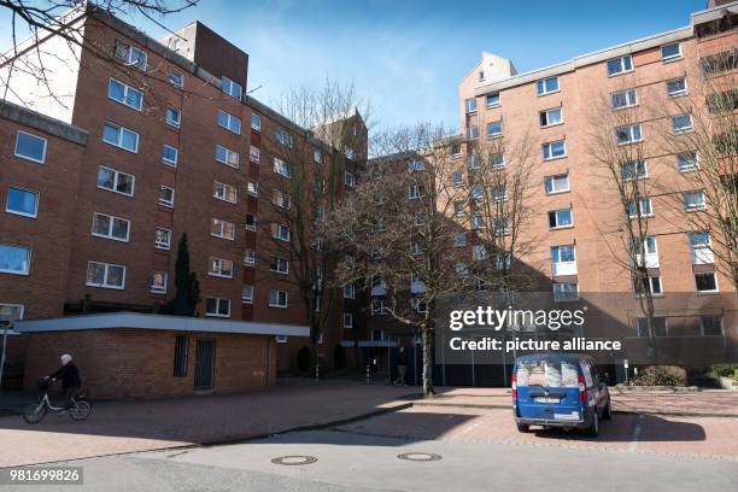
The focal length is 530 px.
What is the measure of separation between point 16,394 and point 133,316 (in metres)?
5.65

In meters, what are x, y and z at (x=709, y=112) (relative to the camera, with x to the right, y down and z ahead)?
(14.98, -5.86, 23.47)

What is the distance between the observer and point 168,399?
59.3 ft

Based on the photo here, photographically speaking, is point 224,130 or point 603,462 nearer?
point 603,462

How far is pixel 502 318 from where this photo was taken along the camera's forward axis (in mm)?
24328

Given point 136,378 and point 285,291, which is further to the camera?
point 285,291

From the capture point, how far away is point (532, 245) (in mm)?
33594

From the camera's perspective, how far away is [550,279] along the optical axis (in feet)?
111

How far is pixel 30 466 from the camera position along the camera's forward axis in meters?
7.89

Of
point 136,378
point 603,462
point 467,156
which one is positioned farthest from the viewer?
point 467,156

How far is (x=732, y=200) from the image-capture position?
21.7 meters

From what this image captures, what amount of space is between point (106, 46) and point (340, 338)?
38.0m

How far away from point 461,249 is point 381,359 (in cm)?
2215

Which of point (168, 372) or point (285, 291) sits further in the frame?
point (285, 291)

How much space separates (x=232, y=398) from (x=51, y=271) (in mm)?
10707

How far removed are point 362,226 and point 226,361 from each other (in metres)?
7.71

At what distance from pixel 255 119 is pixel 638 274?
1021 inches

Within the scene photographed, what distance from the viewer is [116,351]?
693 inches

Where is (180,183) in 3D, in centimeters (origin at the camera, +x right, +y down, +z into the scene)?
(-1085, -357, 3069)

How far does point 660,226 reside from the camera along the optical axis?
103ft

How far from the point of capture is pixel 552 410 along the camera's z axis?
10883mm

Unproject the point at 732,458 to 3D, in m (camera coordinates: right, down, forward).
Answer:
(6.05, 3.54, 8.88)

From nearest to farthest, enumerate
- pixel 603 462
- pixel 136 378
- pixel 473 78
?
pixel 603 462, pixel 136 378, pixel 473 78
